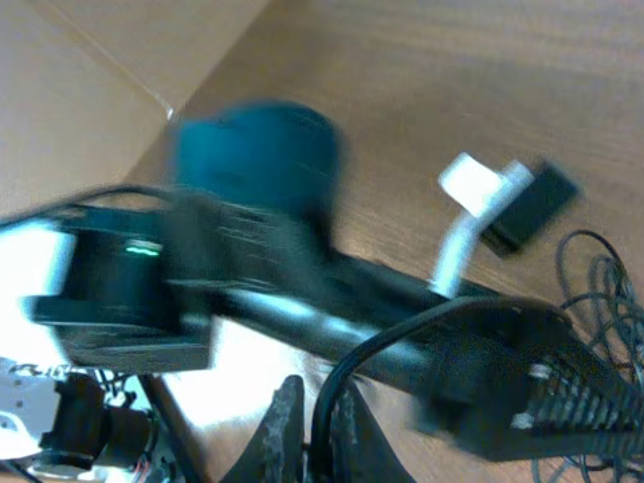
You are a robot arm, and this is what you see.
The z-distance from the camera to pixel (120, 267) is 0.196 m.
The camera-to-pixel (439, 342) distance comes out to 0.170 m.
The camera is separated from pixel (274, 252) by 0.156 m.
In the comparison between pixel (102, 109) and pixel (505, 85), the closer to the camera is pixel (505, 85).
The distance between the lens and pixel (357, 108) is 0.624 m.
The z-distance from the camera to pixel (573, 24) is 0.487 m.
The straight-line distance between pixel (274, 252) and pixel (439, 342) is 0.074 m.
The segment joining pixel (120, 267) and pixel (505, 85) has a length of 0.472 m.
